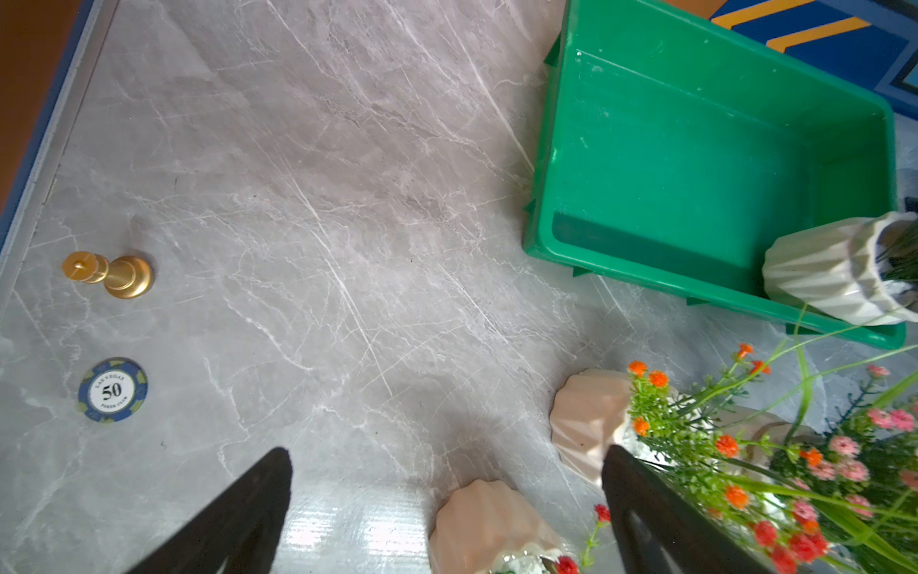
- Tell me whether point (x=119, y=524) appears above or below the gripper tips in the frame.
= below
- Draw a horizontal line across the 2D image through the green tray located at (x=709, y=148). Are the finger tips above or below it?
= below
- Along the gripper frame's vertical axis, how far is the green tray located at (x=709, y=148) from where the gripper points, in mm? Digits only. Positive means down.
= -51
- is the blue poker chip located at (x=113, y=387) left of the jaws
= yes
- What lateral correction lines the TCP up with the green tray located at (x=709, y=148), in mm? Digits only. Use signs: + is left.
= -289
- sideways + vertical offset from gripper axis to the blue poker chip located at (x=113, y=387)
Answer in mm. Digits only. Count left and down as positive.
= (236, 75)
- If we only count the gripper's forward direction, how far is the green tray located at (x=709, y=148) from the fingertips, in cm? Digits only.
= 32.0
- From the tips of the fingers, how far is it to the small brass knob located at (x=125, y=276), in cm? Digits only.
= 26.2
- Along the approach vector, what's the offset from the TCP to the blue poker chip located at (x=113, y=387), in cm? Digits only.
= 10.8
